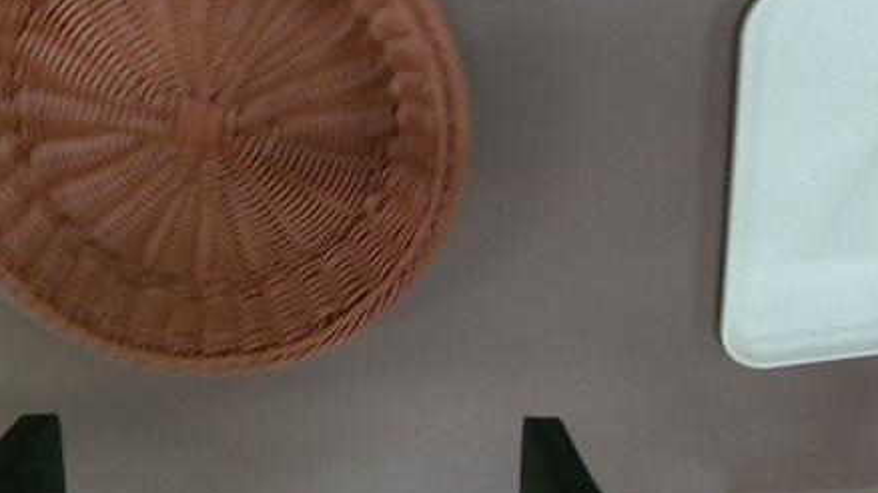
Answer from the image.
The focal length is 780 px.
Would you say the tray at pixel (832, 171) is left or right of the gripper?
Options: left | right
right
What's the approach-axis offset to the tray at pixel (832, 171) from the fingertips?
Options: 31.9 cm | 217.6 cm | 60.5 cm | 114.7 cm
31.9 cm
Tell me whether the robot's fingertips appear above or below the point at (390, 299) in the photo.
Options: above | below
below
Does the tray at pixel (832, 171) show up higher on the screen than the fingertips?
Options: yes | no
yes
